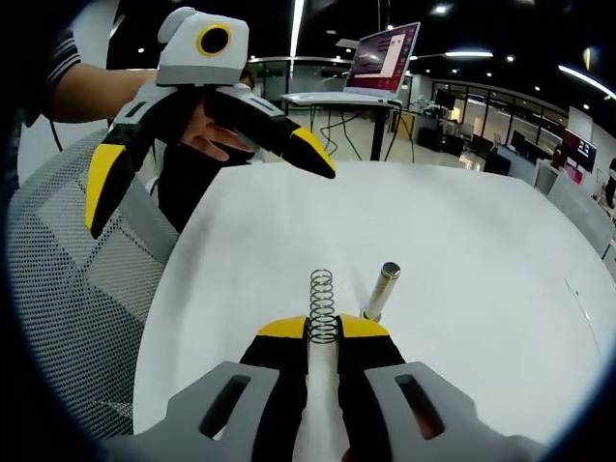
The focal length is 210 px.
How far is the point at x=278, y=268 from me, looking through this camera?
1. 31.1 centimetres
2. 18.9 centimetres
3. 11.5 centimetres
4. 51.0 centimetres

2

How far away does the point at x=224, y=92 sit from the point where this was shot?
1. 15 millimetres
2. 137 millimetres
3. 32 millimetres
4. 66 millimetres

2

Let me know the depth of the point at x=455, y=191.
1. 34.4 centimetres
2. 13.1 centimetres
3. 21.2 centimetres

1

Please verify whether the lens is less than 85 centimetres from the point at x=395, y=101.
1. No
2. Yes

2

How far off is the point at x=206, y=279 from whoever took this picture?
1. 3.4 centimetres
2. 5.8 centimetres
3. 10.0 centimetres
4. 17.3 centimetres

4

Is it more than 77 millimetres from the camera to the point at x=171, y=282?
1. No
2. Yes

2

